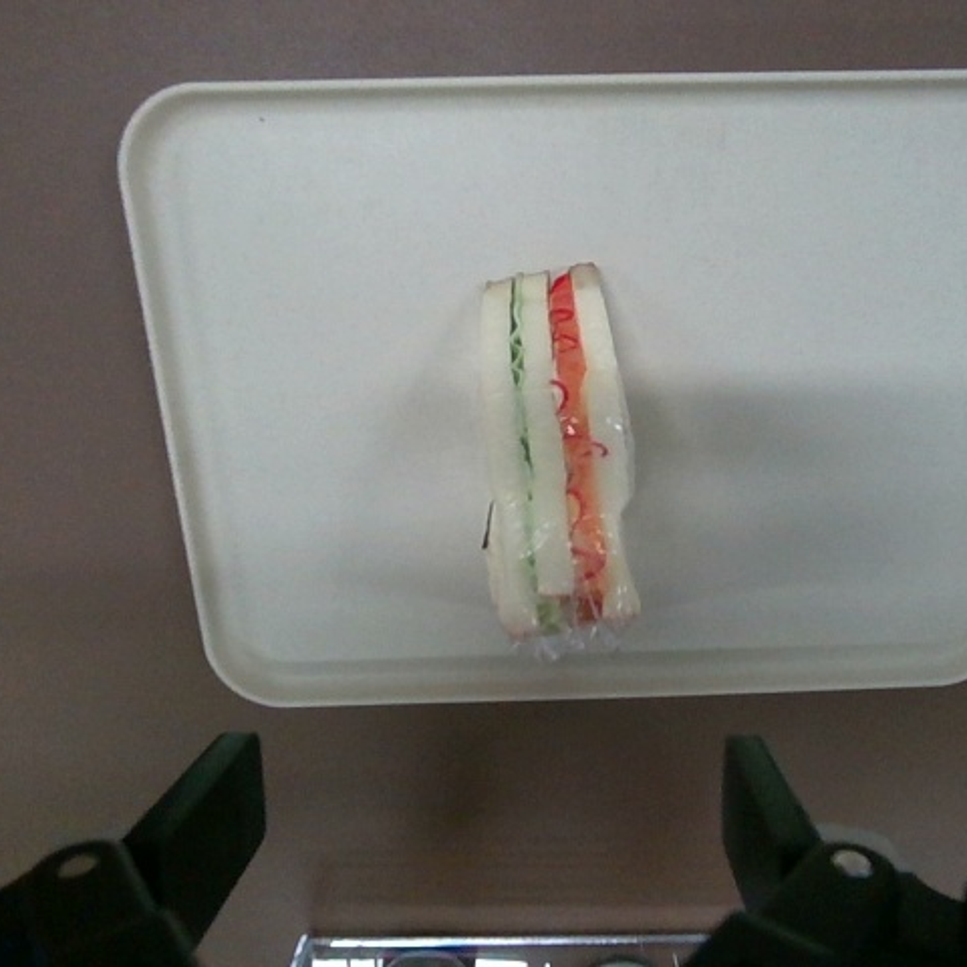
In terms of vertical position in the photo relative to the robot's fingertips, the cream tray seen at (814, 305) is further up.
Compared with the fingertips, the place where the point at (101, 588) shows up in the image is higher.
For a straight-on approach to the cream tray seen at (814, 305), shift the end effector 12 cm right and 10 cm up.
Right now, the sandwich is 14 cm from the gripper tips.
